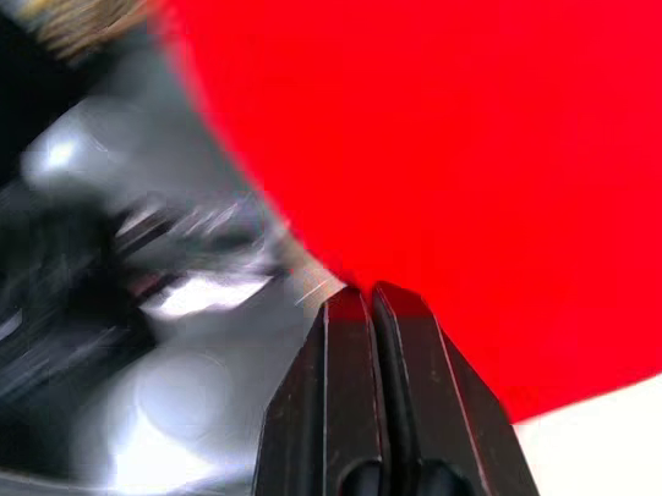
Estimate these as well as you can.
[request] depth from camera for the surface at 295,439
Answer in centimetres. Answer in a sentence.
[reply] By my estimate, the surface at 295,439 is 6.1 cm from the camera.
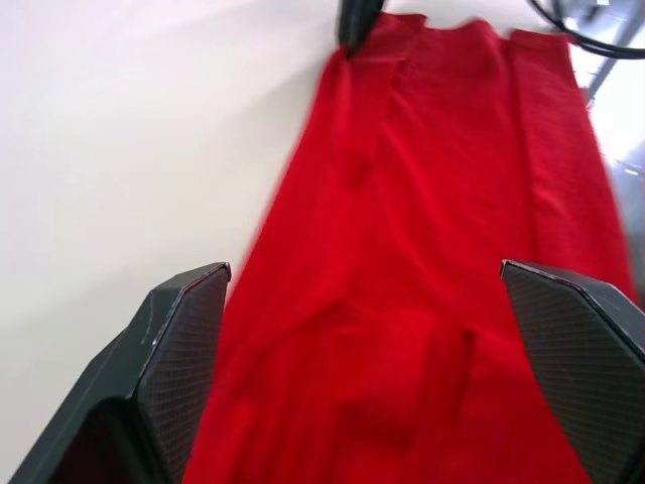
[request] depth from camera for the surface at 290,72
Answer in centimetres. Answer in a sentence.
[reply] By my estimate, the surface at 290,72 is 33.8 cm from the camera.
